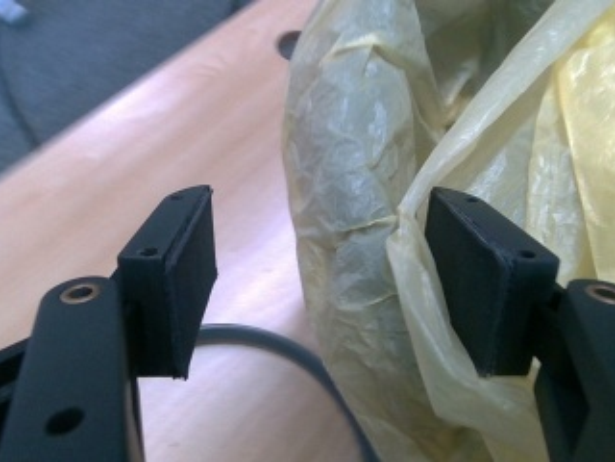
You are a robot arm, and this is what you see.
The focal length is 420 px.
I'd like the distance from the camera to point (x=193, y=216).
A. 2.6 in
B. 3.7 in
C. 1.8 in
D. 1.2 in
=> B.
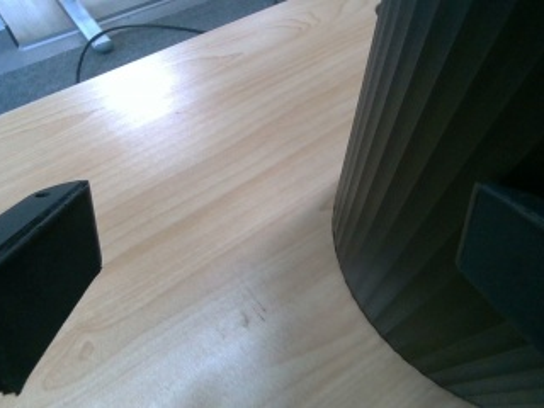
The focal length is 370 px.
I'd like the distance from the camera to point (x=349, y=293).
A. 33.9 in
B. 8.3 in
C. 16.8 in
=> B.
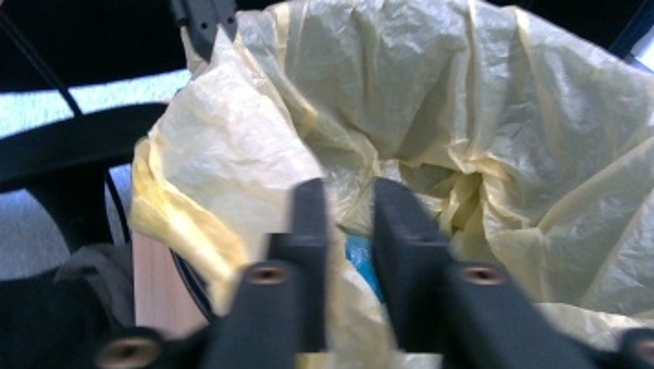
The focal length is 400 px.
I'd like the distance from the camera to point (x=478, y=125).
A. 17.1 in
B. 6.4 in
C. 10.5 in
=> C.
